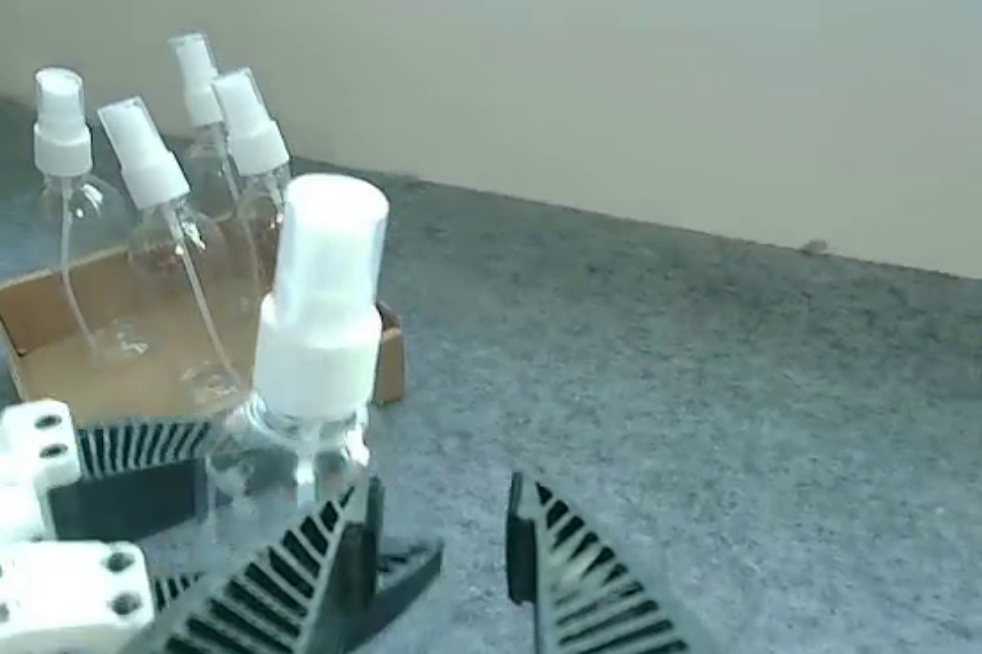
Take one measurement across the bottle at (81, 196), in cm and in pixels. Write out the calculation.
Physical size ≈ 14.7 cm
Opposite edges: (41, 71), (132, 356)
Size in pixels = √((132 − 41)² + (356 − 71)²) = 299 px
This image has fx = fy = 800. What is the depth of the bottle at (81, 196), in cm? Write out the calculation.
Depth = focal length × physical size ÷ size in pixels = 800 × 14.7 ÷ 299 = 39.3 cm
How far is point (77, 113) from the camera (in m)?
0.34
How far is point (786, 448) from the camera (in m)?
0.35
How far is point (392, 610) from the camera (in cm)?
15.9
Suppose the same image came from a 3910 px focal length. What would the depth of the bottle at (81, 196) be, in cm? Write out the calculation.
Depth = focal length × physical size ÷ size in pixels = 3910 × 14.7 ÷ 299 = 192.2 cm
